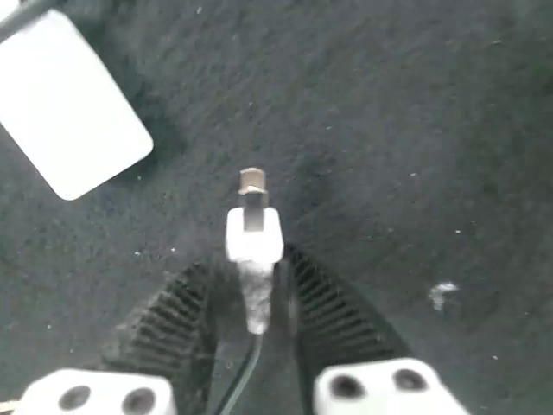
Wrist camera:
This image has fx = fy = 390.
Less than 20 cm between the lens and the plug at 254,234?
yes
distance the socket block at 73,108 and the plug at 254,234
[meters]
The Euclidean distance from the socket block at 73,108 to the plug at 254,234 measures 0.068 m.
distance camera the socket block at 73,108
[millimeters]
The socket block at 73,108 appears at a camera distance of 121 mm.
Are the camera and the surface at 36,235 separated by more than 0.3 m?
no
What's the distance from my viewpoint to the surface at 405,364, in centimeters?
The distance between the lens and the surface at 405,364 is 7.7 cm.
